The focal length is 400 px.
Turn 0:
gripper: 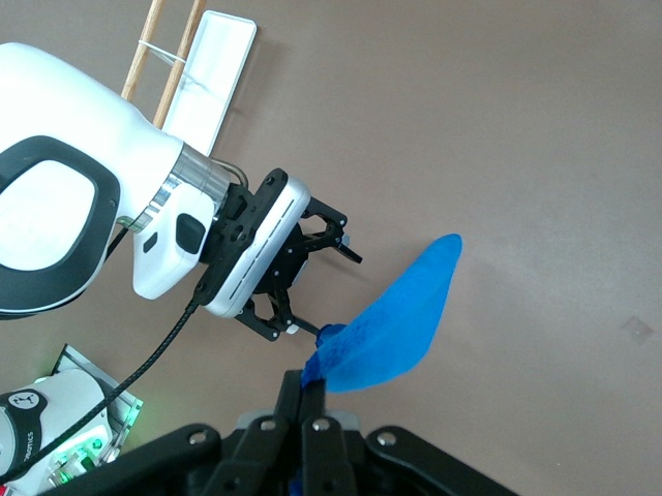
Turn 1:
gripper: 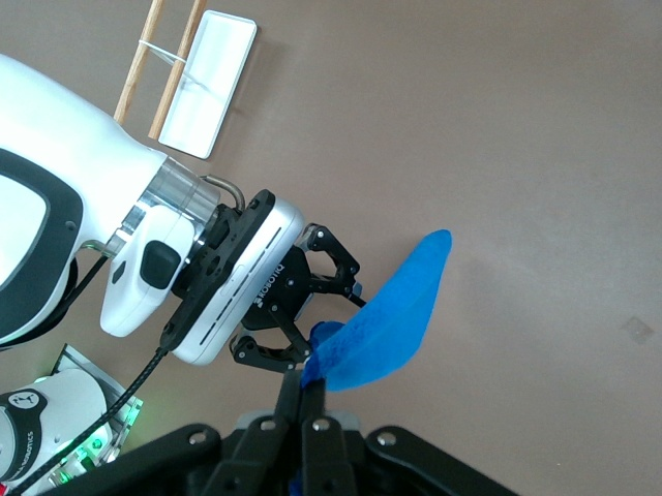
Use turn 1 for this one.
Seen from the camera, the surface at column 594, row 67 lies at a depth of 51.9 cm.
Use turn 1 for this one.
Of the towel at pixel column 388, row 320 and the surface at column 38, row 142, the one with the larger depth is the surface at column 38, row 142.
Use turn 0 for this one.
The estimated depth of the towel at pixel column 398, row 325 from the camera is 18.2 cm.
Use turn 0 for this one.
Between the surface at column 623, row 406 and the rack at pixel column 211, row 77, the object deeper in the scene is the rack at pixel column 211, row 77.
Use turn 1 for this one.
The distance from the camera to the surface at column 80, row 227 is 26.6 cm.
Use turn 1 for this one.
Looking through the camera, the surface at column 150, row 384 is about 67.7 cm away.
